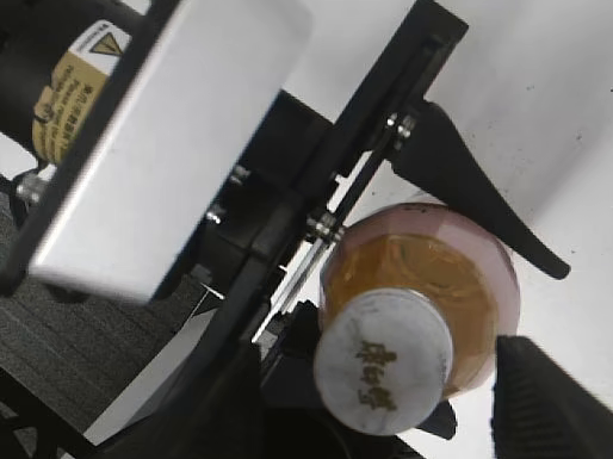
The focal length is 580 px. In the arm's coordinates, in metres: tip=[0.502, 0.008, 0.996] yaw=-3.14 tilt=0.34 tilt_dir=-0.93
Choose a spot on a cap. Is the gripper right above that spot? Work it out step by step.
Cap: pixel (382, 363)
Where the gripper would land: (385, 369)
Error right in the image ≈ -0.001 m
Error up in the image ≈ 0.002 m
Image right, in the arm's axes = (cos(yaw), sin(yaw)) = (cos(-3.14), sin(-3.14)) = (-1.000, -0.002)
Image up, in the arm's axes = (-sin(yaw), cos(yaw)) = (0.002, -1.000)
Move = error right × image right + error up × image up = -0.001 × (-1.000, -0.002) + 0.002 × (0.002, -1.000) = (0.001, -0.002) m
Target = tip + move = (0.502, 0.008) + (0.001, -0.002) = (0.503, 0.006) m
Distance to move = √(0.001² + (-0.002)²) = 0.002 m
Lined up (within 0.02 m)? 0.002 < 0.02, so yes
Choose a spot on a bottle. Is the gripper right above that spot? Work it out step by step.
Bottle: pixel (429, 277)
Where the gripper would land: (385, 369)
Error right in the image ≈ 0.006 m
Error up in the image ≈ 0.014 m
Image right, in the arm's axes = (cos(yaw), sin(yaw)) = (cos(-3.14), sin(-3.14)) = (-1.000, -0.002)
Image up, in the arm's axes = (-sin(yaw), cos(yaw)) = (0.002, -1.000)
Move = error right × image right + error up × image up = 0.006 × (-1.000, -0.002) + 0.014 × (0.002, -1.000) = (-0.006, -0.014) m
Target = tip + move = (0.502, 0.008) + (-0.006, -0.014) = (0.496, -0.006) m
Distance to move = √((-0.006)² + (-0.014)²) = 0.015 m
Lined up (within 0.02 m)? 0.015 < 0.02, so yes
